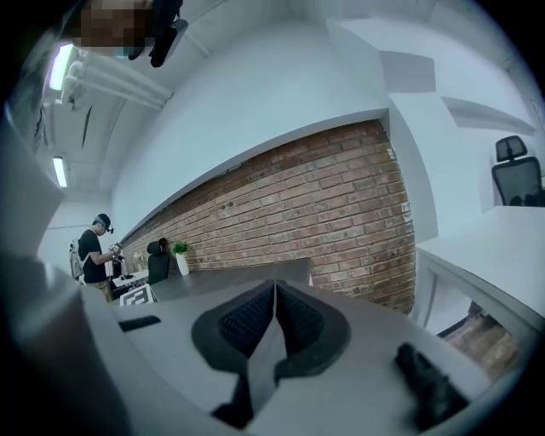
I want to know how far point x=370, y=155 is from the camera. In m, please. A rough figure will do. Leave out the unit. 0.58
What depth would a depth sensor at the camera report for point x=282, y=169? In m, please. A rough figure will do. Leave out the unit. 0.74
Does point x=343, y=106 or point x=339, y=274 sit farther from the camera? point x=339, y=274
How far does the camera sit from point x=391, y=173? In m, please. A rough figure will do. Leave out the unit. 0.55
